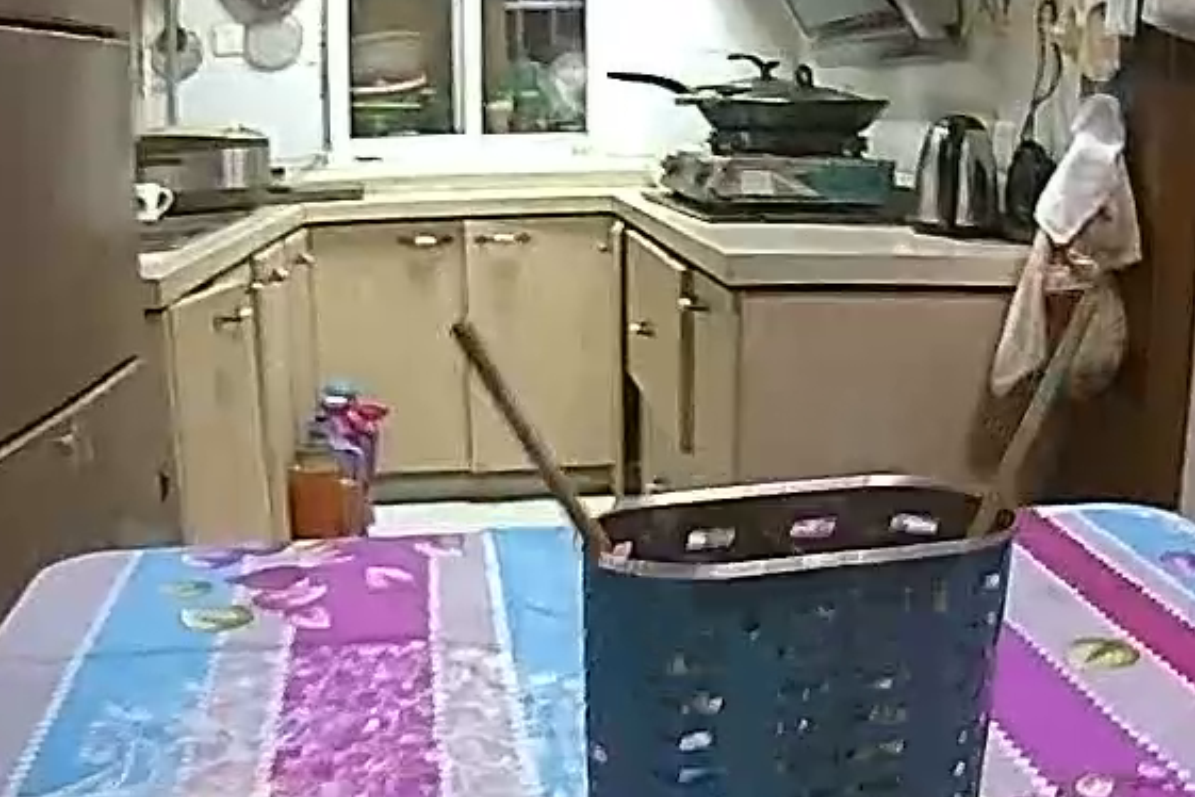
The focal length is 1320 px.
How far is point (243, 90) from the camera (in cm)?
338.5
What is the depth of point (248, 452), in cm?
234.9
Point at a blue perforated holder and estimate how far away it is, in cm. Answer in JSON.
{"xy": [793, 651], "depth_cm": 41.3}
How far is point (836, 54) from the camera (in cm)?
294.8
